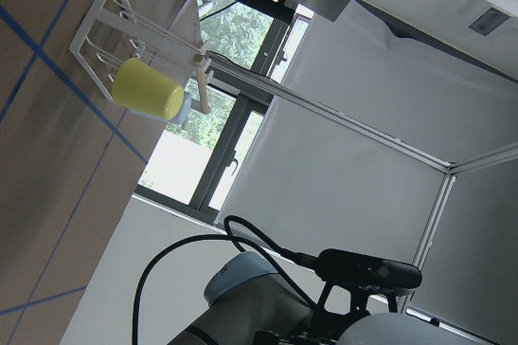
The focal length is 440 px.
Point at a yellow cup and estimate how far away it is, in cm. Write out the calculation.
Position in the image: (142, 89)
Endpoints: (139, 110), (157, 72)
Size in pixels = sqrt((157 - 139)^2 + (110 - 72)^2) = 42 px
Physical size: about 6.2 cm
Distance from the camera = focal length * physical size / size in pixels = 440 * 6.2 / 42 = 65.0 cm
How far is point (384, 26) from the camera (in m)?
2.95
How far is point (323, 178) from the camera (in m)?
2.73
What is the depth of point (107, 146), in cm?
94.1
